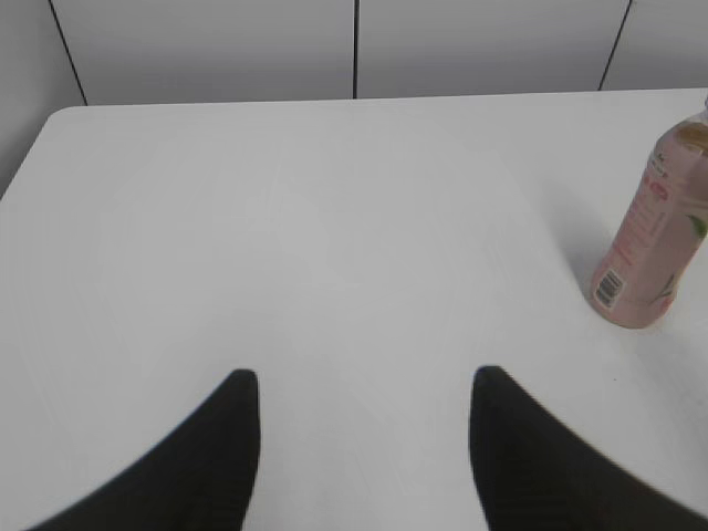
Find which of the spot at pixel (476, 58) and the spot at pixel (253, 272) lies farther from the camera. Farther: the spot at pixel (476, 58)
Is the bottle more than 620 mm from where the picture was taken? nope
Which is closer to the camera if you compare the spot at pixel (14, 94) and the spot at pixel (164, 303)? Closer: the spot at pixel (164, 303)
